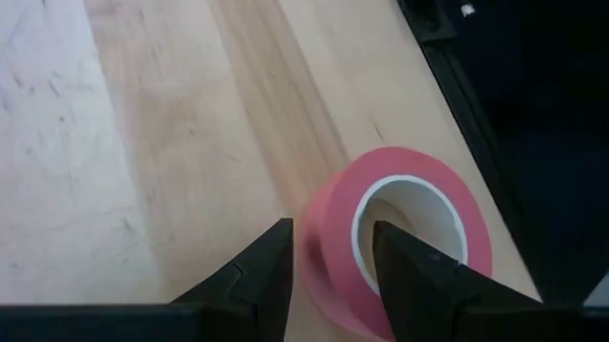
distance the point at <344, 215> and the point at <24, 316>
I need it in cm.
7.4 centimeters
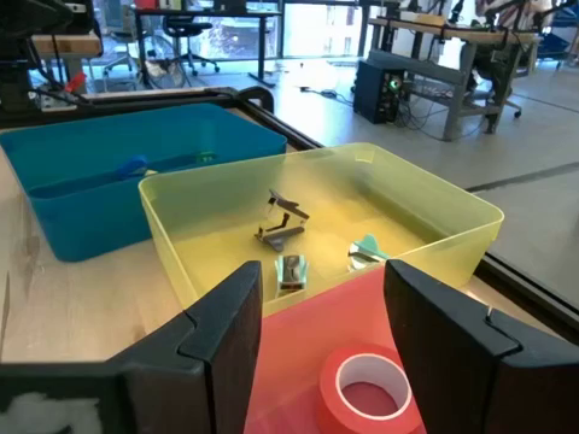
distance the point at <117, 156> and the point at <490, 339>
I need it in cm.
50.7 centimeters
